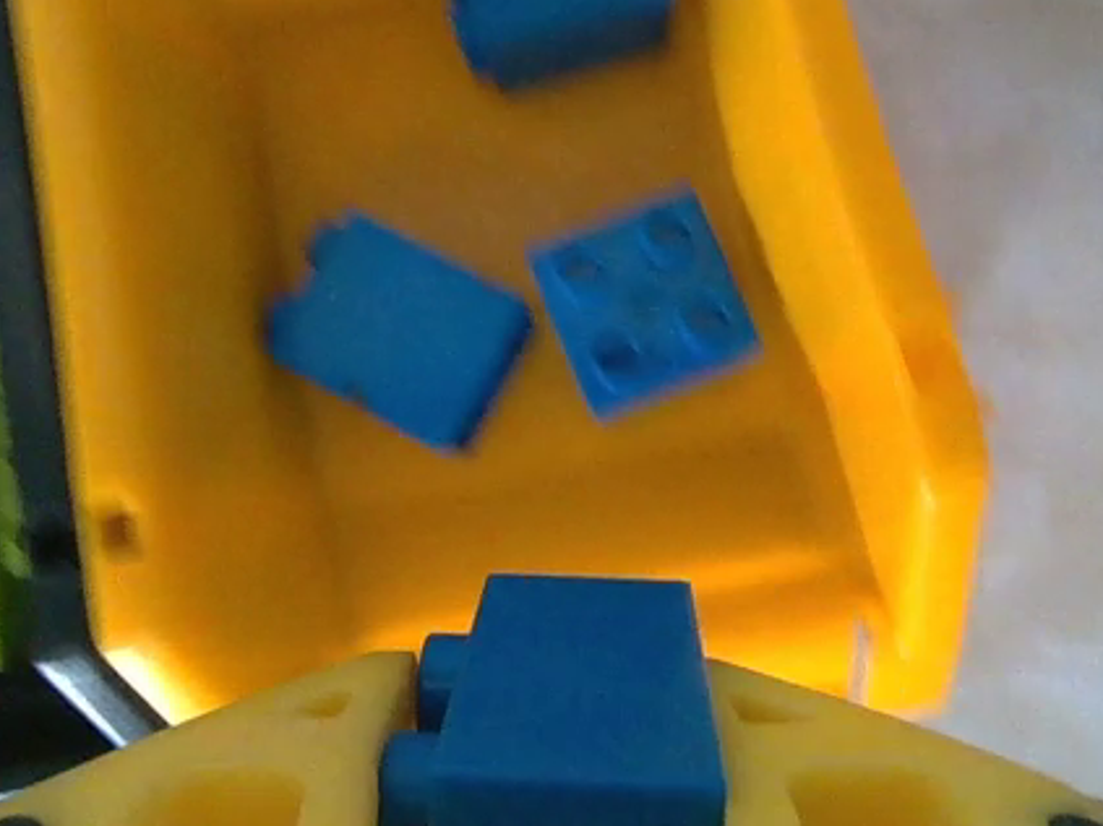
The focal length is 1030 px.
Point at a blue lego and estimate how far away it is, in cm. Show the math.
Location: (572, 743)
Endpoints: (387, 756), (720, 756)
Size in the image = 720 − 387 = 333 px
Physical size ≈ 2.4 cm
Depth = focal length × physical size ÷ size in the image = 1030 × 2.4 ÷ 333 = 7.4 cm
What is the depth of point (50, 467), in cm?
14.6
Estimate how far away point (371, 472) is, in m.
0.217
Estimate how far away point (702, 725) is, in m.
0.073
